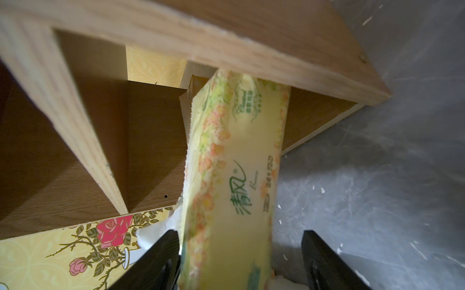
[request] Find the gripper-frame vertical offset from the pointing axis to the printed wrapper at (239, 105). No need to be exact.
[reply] Up by 7 centimetres
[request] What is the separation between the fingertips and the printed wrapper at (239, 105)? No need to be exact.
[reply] About 7 centimetres
